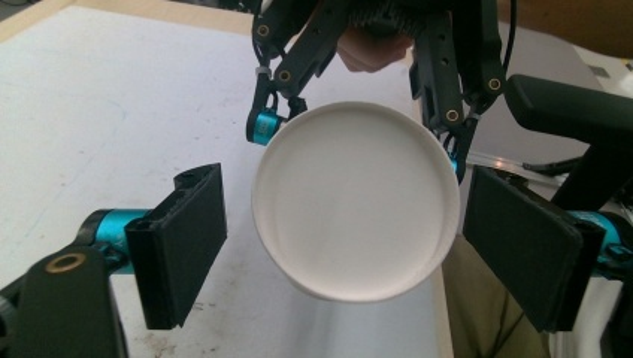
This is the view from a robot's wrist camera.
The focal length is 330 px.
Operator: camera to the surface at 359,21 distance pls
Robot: 15.2 cm
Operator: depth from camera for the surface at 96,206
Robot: 25.6 cm
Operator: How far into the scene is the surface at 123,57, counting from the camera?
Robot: 39.5 cm
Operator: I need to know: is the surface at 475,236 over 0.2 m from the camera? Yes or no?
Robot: no
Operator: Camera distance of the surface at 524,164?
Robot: 124.7 cm
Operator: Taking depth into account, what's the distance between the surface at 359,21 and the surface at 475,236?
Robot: 11.0 cm
